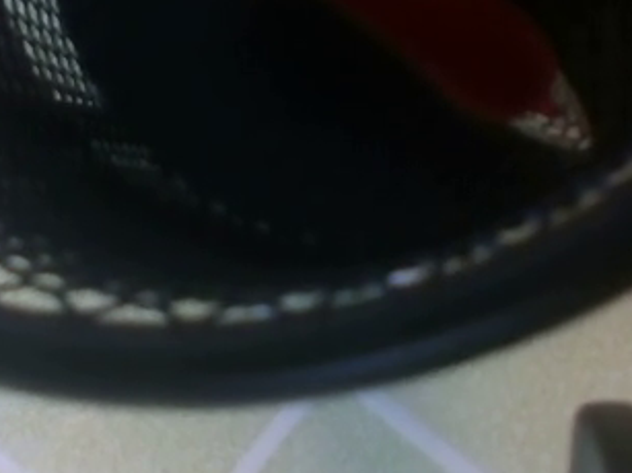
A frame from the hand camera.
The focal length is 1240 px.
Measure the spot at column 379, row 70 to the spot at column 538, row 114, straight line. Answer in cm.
~2.2 centimeters
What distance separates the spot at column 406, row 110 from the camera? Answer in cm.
Close to 15.9 centimeters.
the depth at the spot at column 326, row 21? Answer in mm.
About 161 millimeters.
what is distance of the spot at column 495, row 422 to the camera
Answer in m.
I'd say 0.161 meters.
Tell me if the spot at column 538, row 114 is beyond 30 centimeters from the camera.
No.
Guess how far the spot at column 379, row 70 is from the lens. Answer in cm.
Its depth is about 16.0 centimeters.
